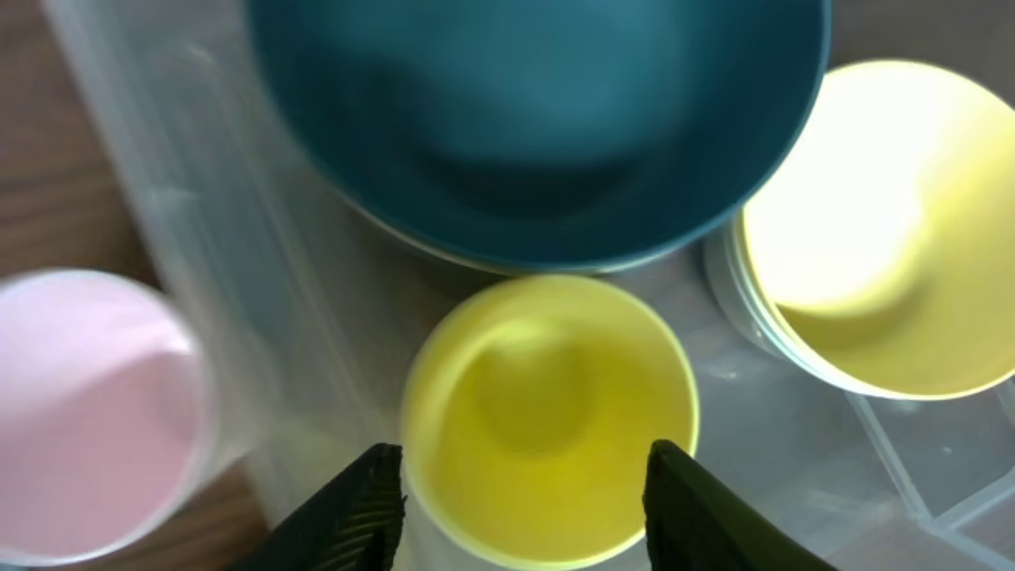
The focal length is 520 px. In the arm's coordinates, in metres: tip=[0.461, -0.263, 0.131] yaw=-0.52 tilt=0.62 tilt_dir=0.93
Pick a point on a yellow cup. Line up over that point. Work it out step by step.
Yellow cup: at (546, 414)
Going straight down, the gripper lands at: (484, 419)
Gap right in the picture: about 0.023 m
Gap up in the picture: about 0.002 m
Picture right, in the arm's axes = (cos(yaw), sin(yaw)) = (cos(-0.52), sin(-0.52)) = (0.868, -0.497)
Picture up, in the arm's axes = (-sin(yaw), cos(yaw)) = (0.497, 0.868)
Move = gap right * picture right + gap up * picture up = 0.023 * (0.868, -0.497) + 0.002 * (0.497, 0.868) = (0.021, -0.010) m
Target = tip + move = (0.461, -0.263) + (0.021, -0.010) = (0.482, -0.273) m
Distance to move = sqrt(0.021^2 + (-0.010)^2) = 0.023 m
Lined up already (within 0.02 m)? 0.023 >= 0.02, so no
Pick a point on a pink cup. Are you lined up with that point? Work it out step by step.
Pink cup: at (88, 414)
Going straight down, the gripper lands at: (484, 419)
Gap right in the picture: about -0.137 m
Gap up in the picture: about 0.001 m
Picture right, in the arm's axes = (cos(yaw), sin(yaw)) = (cos(-0.52), sin(-0.52)) = (0.868, -0.497)
Picture up, in the arm's axes = (-sin(yaw), cos(yaw)) = (0.497, 0.868)
Move = gap right * picture right + gap up * picture up = -0.137 * (0.868, -0.497) + 0.001 * (0.497, 0.868) = (-0.118, 0.069) m
Target = tip + move = (0.461, -0.263) + (-0.118, 0.069) = (0.343, -0.194) m
Distance to move = sqrt((-0.118)^2 + 0.069^2) = 0.137 m
Lined up (within 0.02 m)? 0.137 >= 0.02, so no
